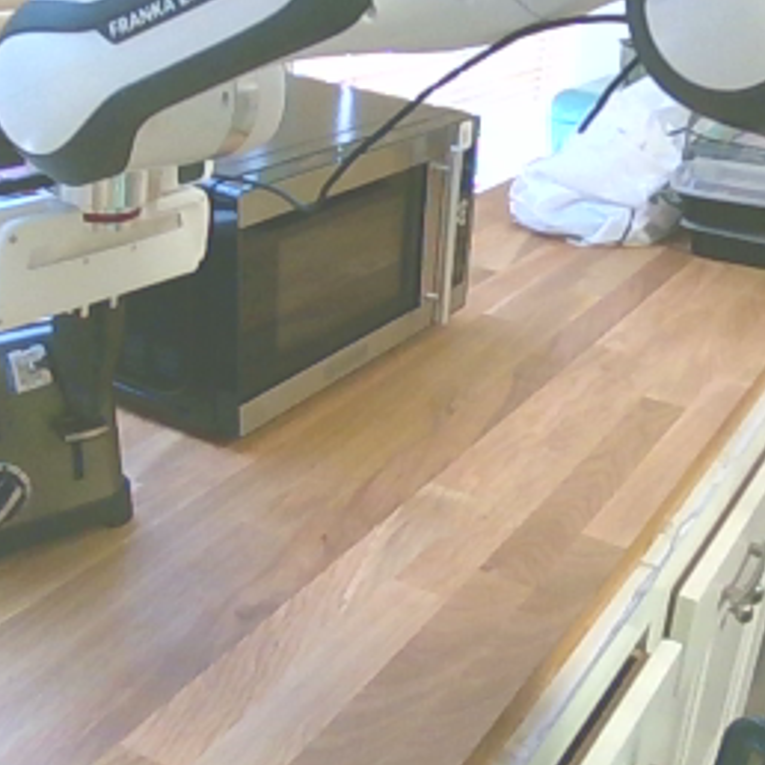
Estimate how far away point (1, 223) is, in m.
0.73
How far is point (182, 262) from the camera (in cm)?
89.2
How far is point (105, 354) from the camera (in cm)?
86.6
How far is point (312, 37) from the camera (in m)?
0.57
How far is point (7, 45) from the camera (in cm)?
62.6
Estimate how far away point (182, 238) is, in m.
0.88
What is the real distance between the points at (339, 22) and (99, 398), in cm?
43.1
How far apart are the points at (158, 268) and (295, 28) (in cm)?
35.7
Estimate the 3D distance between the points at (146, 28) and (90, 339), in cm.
31.9
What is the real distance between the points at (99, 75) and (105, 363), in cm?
31.0
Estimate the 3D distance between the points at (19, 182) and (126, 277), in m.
0.11
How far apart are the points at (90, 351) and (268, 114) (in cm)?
24.5
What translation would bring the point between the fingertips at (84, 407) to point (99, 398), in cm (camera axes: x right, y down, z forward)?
1.3, -0.7, -0.6
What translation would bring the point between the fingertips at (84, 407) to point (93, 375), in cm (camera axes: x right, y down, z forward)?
1.5, -2.4, -2.1
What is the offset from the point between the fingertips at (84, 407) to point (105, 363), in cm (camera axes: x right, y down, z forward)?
2.1, -3.3, -1.5
